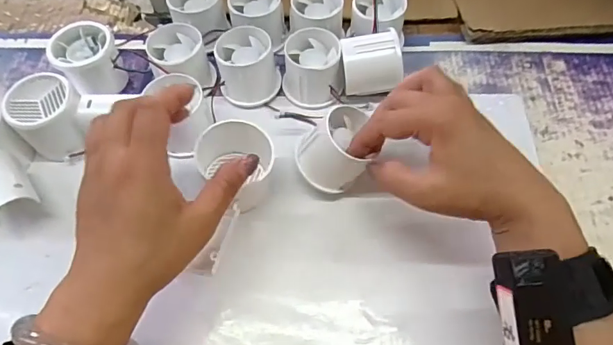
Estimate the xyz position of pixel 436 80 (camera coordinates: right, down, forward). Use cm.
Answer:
(9.4, -6.6, 31.5)

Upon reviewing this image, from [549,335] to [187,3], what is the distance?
1.340ft

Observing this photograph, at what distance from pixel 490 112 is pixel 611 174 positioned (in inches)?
4.43

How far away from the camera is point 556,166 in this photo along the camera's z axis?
0.38 metres

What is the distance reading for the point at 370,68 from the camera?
0.38 m

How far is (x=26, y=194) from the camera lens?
342 millimetres

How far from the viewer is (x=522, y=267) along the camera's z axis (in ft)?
0.73

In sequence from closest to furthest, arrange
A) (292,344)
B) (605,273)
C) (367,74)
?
(605,273) → (292,344) → (367,74)

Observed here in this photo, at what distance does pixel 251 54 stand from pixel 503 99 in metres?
0.24

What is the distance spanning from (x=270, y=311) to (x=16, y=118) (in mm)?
257

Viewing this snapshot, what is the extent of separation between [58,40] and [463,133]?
35.7cm

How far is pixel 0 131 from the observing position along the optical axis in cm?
35.4

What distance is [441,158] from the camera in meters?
0.28

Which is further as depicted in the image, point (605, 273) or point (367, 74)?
point (367, 74)

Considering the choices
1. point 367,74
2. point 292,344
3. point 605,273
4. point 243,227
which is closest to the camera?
point 605,273

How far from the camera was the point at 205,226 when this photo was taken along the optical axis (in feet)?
0.89

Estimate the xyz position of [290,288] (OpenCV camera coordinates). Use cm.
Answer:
(-1.2, 8.9, 33.4)

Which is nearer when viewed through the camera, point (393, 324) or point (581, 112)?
point (393, 324)

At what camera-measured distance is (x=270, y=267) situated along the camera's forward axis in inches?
13.37

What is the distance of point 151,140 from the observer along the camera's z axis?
262 mm

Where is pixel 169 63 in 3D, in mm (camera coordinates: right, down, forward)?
(-123, -98, 391)

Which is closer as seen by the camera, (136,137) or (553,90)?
(136,137)

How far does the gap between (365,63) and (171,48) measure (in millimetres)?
179
